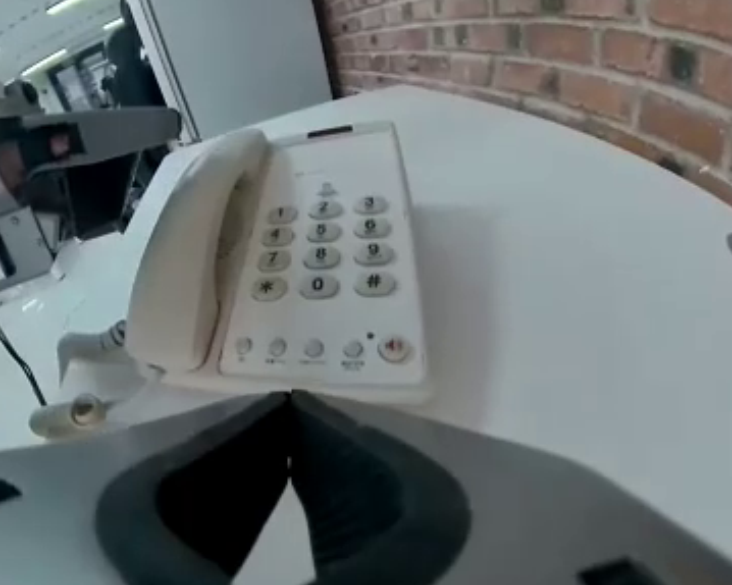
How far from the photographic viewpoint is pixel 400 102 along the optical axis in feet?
1.789

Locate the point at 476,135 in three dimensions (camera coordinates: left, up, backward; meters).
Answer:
(-0.156, 0.204, -0.384)

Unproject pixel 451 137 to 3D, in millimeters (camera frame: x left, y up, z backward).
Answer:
(-123, 204, -389)

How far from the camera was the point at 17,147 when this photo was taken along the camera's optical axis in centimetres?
9.5

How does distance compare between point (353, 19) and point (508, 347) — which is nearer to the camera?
point (508, 347)

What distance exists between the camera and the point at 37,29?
1637mm

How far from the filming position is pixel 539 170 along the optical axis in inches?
11.90

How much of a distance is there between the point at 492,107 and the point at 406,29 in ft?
0.985

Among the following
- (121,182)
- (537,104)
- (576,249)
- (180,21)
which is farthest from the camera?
(180,21)

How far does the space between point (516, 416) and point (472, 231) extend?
149 millimetres

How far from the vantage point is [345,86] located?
0.942 metres

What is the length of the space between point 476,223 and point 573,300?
10.1cm

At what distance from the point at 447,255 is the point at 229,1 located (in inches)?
38.28

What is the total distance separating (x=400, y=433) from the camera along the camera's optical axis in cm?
8.7

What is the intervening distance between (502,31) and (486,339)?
478 mm

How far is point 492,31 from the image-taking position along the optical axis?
384 mm

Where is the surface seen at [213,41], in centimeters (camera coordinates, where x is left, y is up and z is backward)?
(41.8, 73.5, -64.3)

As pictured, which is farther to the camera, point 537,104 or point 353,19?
point 353,19

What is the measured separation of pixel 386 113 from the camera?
19.83 inches

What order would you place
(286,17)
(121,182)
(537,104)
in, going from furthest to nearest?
(286,17), (537,104), (121,182)

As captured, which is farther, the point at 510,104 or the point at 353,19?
the point at 353,19

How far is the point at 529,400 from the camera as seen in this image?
0.155 meters

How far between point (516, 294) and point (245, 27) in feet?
3.281
